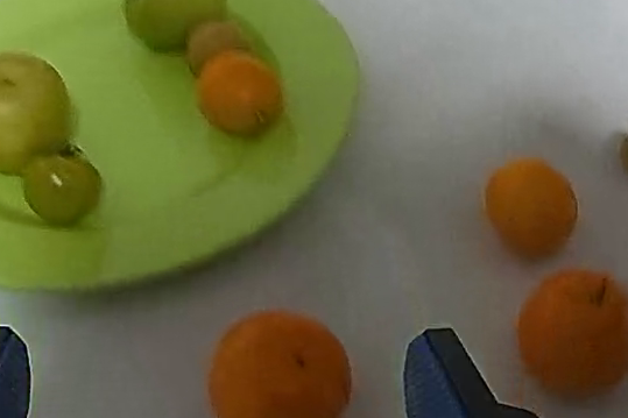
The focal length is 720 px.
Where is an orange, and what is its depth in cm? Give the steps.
Location: (280, 382)
Edge pixels: (216, 347), (341, 414)
Apparent span = sqrt((341 - 216)^2 + (414 - 347)^2) = 142 px
Real span ≈ 4.0 cm
Depth = focal length * real span / apparent span = 720 * 4.0 / 142 = 20.3 cm
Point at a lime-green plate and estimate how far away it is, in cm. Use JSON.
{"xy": [182, 188], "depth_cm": 28.2}
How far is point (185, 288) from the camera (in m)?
0.25
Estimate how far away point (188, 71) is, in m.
0.34
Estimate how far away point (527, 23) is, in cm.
34.9
